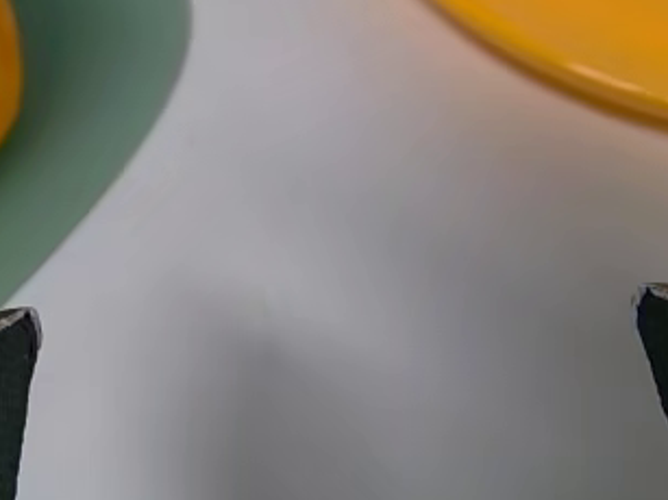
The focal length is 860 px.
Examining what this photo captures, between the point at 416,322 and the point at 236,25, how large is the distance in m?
0.083

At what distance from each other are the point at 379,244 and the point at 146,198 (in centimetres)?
4.6

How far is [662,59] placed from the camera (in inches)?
7.15

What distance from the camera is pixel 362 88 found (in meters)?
0.185

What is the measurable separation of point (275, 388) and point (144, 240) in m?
0.040

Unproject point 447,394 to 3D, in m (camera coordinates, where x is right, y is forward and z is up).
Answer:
(0.019, 0.146, -0.024)

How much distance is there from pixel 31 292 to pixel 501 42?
4.27 inches

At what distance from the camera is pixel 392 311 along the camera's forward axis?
15.5cm

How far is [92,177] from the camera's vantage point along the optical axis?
170 mm

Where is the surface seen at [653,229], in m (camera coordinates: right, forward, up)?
(0.059, 0.165, 0.004)

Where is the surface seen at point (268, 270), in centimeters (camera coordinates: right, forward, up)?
(-1.2, 16.0, -0.4)

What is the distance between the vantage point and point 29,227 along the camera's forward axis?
0.162 meters

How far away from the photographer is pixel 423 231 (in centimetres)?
16.5

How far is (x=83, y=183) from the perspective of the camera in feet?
0.554

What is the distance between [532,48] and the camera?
183 mm

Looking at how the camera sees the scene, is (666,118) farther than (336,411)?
Yes

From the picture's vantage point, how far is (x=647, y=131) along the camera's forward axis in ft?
0.587

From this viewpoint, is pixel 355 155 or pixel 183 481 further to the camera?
pixel 355 155

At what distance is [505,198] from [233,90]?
0.201 ft

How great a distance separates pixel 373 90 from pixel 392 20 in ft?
0.068

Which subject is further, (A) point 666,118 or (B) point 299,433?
(A) point 666,118
